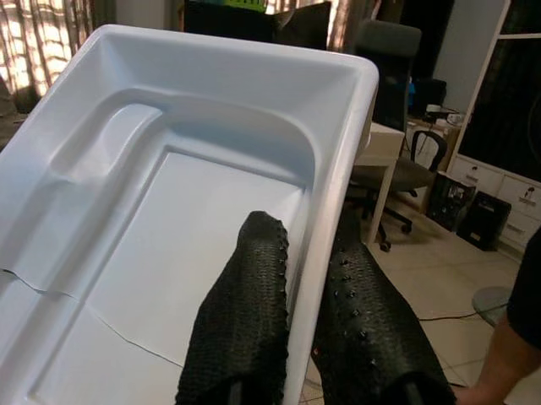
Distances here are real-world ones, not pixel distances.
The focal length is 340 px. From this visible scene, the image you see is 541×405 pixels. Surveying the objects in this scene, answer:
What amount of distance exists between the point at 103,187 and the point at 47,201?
0.065 feet

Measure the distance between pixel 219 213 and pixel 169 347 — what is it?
0.167 ft

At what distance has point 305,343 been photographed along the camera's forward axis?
0.214 ft

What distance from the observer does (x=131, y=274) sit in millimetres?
131

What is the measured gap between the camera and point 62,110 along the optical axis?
13.4cm

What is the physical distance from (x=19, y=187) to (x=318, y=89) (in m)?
0.112

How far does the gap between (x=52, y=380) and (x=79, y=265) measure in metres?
0.039

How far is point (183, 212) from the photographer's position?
13.9 cm

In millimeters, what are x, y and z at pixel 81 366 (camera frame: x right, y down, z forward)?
(-66, 58, 119)

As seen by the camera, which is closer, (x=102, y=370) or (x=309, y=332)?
(x=309, y=332)

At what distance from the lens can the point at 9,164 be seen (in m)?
0.122

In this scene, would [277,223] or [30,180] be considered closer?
[277,223]

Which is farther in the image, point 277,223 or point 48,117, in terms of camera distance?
point 48,117

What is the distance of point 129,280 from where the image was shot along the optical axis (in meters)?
0.130

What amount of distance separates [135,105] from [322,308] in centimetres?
12.4

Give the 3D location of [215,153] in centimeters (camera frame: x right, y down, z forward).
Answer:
(-2.4, -2.0, 14.7)

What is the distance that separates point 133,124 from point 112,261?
2.26 inches

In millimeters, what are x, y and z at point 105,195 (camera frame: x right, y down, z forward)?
(-66, -2, 136)

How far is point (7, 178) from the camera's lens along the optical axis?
12.2 cm

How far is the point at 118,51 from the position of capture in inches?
5.58

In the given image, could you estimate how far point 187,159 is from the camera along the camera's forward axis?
0.150 meters
